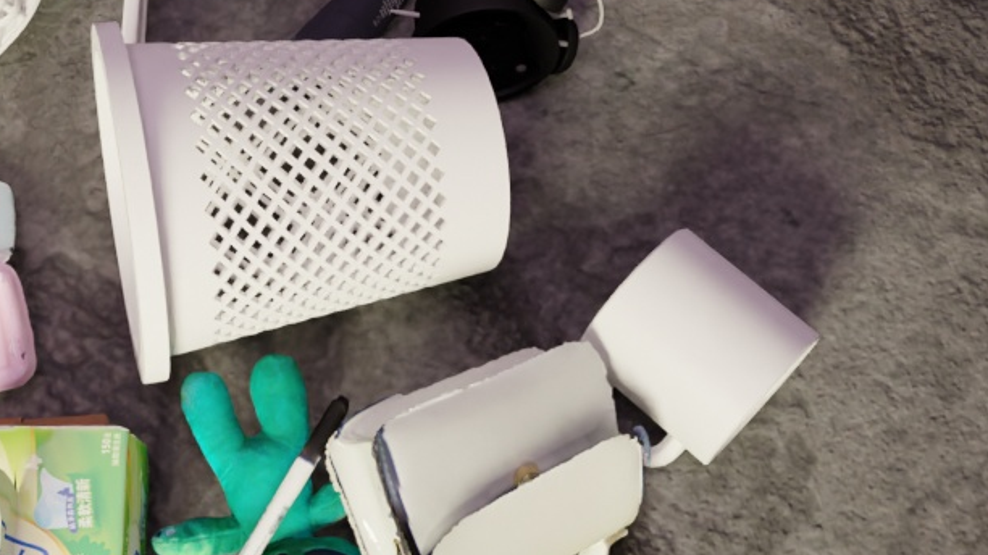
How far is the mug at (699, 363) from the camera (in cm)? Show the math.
Opposite edges: (791, 310), (651, 467)
Real size ≈ 11.4 cm
Size in pixels = √((791 - 651)² + (467 - 310)²) = 210 px
Focal length ≈ 1480 px
Distance = focal length × real size / size in pixels = 1480 × 11.4 / 210 = 80.3 cm
